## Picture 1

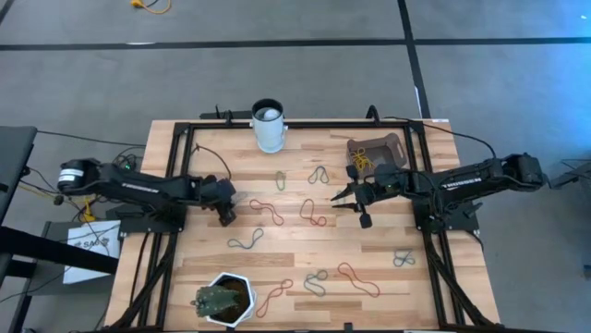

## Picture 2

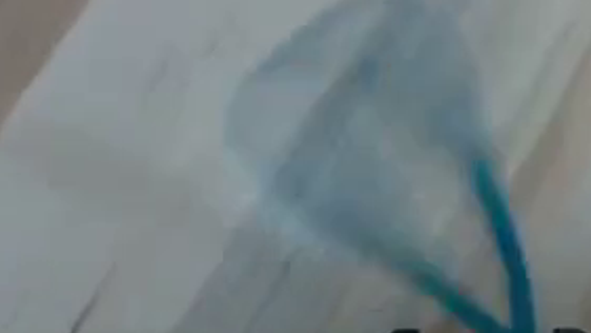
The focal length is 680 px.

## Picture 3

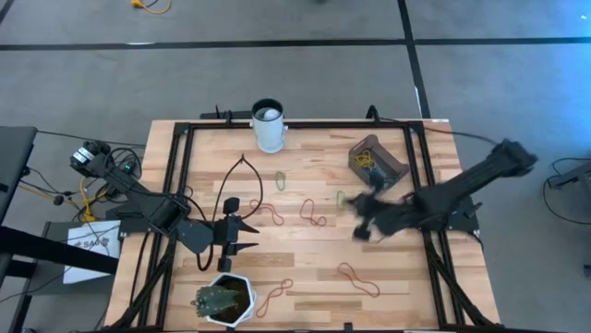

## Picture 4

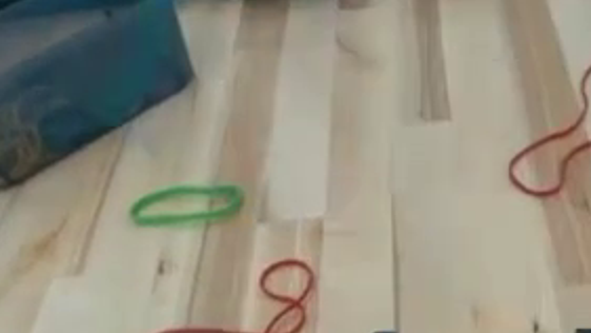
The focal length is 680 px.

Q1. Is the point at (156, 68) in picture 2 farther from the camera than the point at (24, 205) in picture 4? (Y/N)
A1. N

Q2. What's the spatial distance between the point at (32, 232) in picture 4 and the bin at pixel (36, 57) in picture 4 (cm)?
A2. ~11.7cm

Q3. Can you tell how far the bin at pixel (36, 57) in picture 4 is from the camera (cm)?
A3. ~50.7cm

